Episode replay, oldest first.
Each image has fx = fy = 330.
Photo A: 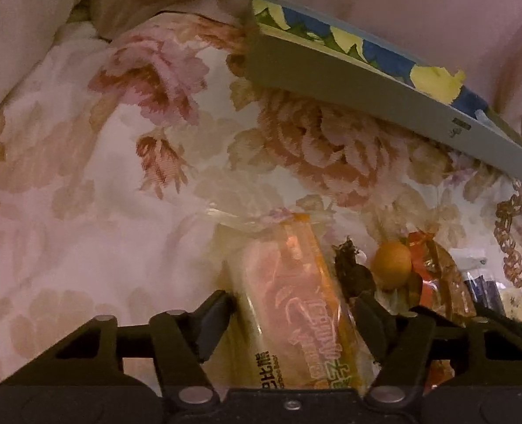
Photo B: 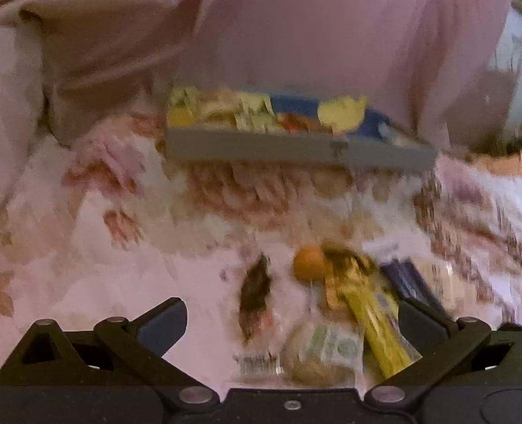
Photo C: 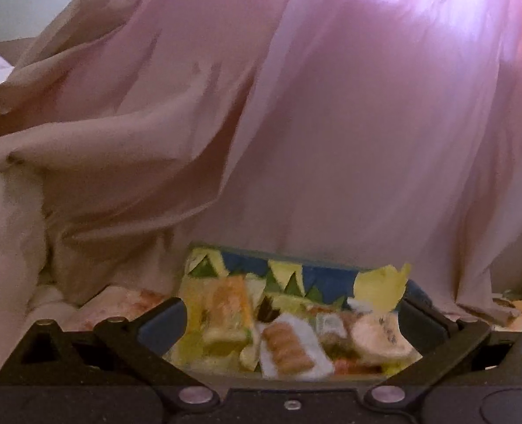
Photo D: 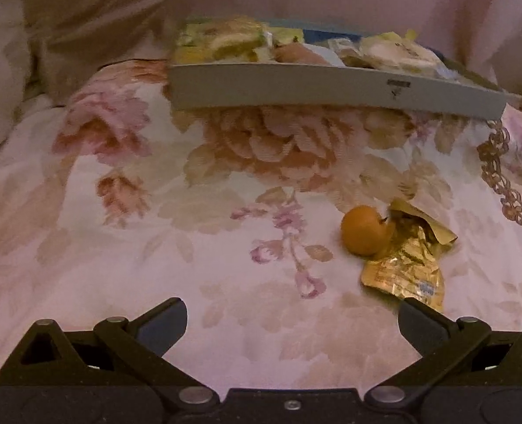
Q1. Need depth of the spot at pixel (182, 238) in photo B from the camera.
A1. 32.1 centimeters

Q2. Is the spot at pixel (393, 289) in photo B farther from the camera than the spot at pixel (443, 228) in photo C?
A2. no

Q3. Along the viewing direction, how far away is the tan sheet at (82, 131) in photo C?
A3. 29.6 centimeters

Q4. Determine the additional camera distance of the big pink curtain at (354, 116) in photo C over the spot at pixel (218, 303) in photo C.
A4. 21.2 centimeters

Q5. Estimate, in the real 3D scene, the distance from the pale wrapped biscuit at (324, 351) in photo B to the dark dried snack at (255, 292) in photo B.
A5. 8.5 centimeters

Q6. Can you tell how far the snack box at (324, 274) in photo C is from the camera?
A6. 49.9 centimeters

